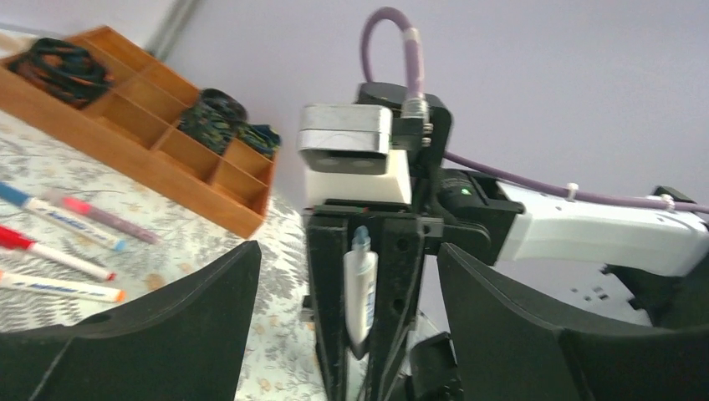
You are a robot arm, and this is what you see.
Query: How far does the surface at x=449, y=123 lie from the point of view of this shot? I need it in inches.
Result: It's about 10.0in away.
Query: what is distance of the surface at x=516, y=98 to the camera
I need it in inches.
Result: Maybe 24.8in.
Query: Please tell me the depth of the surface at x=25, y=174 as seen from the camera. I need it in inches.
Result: Maybe 14.7in.
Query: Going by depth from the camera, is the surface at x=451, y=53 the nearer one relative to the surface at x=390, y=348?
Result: No.
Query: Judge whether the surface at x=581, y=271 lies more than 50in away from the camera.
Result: No.
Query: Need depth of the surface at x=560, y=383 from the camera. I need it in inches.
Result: Roughly 2.4in from the viewpoint.
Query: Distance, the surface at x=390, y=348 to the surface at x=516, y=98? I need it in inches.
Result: My estimate is 22.8in.
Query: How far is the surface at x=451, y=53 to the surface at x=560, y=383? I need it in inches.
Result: Approximately 26.1in.
